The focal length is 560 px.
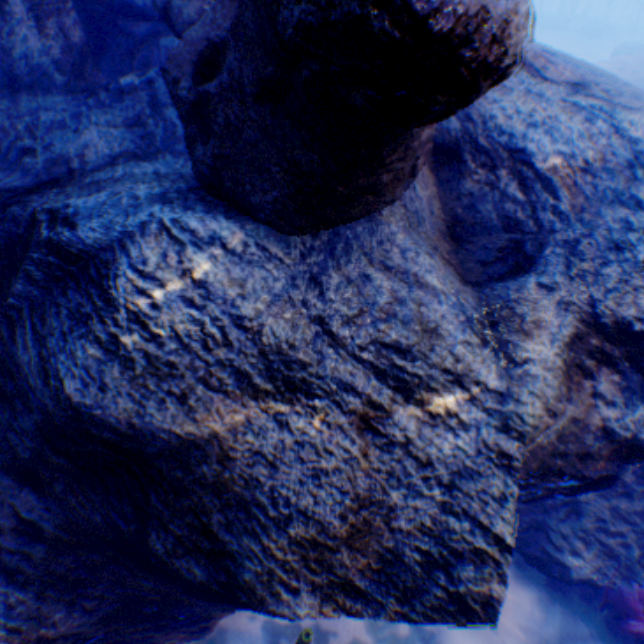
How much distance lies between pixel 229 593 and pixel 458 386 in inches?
44.9

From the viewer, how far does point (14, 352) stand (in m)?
2.27

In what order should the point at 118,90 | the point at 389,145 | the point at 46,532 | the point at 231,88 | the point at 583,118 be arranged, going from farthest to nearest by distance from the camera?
the point at 118,90 > the point at 583,118 > the point at 46,532 > the point at 231,88 > the point at 389,145

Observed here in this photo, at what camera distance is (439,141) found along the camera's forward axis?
2.79 metres

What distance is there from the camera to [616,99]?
12.0 ft

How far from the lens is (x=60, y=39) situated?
11.4ft

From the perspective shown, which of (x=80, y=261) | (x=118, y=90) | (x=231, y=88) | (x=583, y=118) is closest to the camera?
(x=231, y=88)

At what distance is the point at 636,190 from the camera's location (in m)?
2.69

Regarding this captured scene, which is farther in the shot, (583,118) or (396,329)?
(583,118)

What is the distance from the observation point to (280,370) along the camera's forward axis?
2056 mm

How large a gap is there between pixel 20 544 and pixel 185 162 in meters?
1.87

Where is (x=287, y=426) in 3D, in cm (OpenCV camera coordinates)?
(-12, 36, 204)

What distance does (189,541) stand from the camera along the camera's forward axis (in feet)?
7.10

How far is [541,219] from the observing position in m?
2.67

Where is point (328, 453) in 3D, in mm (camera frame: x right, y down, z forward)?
(26, 457, 2056)

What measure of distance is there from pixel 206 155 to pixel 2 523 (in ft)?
6.16

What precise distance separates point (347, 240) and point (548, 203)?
1.16 m

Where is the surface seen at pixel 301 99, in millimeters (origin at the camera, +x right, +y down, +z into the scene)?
(-60, -691, 1685)

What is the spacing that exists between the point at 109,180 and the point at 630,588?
4436 millimetres

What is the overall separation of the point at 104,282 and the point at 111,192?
1.53 ft

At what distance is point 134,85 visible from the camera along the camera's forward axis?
3.29 meters

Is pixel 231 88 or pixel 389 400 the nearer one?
pixel 231 88

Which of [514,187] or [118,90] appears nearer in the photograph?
[514,187]
